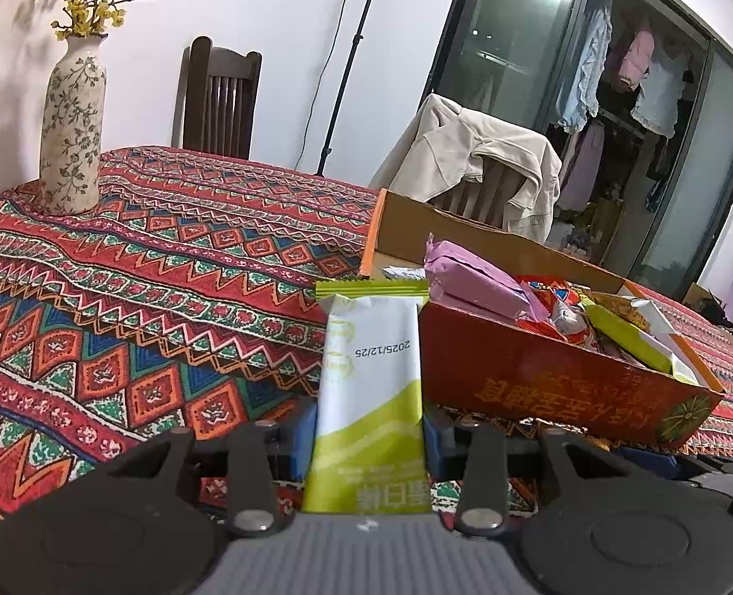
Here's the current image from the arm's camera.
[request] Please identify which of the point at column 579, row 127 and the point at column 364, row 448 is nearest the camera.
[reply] The point at column 364, row 448.
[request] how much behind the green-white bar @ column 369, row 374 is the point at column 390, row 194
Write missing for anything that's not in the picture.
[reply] 25.8 cm.
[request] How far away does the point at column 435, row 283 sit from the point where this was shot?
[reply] 25.8 cm.
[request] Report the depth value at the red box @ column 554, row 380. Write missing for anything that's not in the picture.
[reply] 22.0 cm.
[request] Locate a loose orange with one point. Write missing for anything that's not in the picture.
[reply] missing
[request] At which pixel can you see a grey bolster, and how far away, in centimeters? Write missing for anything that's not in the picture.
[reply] missing
